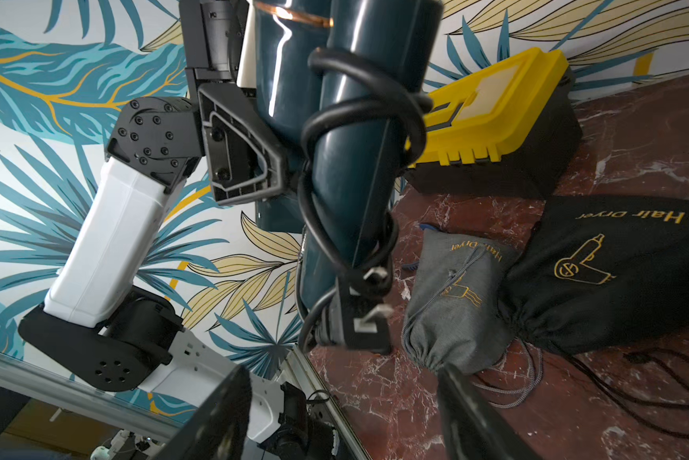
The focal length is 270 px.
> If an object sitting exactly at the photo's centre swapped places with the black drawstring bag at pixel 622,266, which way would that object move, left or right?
Right.
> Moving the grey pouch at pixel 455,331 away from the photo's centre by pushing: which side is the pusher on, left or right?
Left.
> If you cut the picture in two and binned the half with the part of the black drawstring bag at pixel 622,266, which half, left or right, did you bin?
Right.
